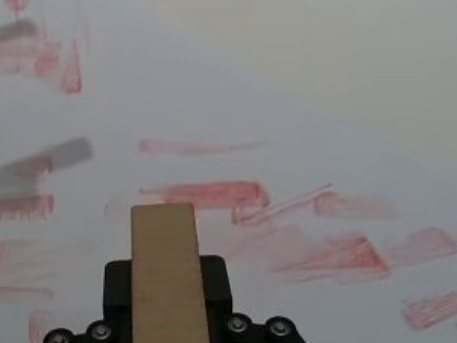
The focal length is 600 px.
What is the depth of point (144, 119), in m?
0.267
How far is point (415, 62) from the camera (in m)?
0.294
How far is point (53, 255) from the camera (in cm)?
22.2
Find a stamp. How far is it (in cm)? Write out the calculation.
Location: (166, 293)
Edge pixels: (131, 302), (203, 300)
Size in the image = √((203 − 131)² + (302 − 300)²) = 72 px
True size ≈ 1.8 cm
Depth = focal length × true size ÷ size in the image = 600 × 1.8 ÷ 72 = 15.0 cm
